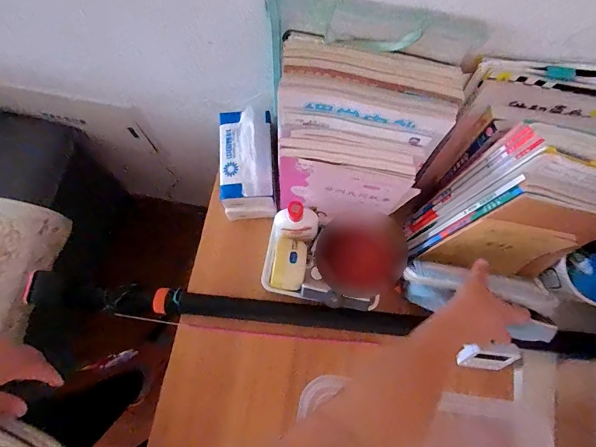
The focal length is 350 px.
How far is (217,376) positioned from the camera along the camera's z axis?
586mm

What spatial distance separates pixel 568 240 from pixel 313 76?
424 mm

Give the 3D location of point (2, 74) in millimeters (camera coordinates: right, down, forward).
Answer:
(-553, -279, 657)

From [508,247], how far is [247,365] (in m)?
0.46

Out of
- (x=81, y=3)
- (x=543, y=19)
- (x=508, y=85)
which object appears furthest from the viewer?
(x=81, y=3)

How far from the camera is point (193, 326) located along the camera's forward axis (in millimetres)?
595

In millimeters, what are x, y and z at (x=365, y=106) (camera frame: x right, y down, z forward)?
(82, -142, 426)

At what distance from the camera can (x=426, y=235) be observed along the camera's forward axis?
58.2cm

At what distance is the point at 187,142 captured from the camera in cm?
86.0

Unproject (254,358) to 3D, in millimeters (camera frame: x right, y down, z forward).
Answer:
(-75, 229, 595)

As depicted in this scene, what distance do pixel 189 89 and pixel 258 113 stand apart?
0.438 feet

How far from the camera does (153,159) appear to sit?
93.1cm

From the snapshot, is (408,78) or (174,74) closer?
(408,78)

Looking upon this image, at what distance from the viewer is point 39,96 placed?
73.1cm

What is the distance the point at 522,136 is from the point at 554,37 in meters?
0.11

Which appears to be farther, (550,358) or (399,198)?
(550,358)

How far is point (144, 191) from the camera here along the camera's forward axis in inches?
43.43

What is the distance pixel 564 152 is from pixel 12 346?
0.67m

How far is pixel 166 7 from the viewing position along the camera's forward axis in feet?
1.51

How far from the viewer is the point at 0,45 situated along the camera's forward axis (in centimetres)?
57.7

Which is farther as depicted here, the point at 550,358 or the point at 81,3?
the point at 550,358

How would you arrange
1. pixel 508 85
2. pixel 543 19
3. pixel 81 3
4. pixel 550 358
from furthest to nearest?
pixel 550 358, pixel 81 3, pixel 508 85, pixel 543 19

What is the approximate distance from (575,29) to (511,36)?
0.212 feet
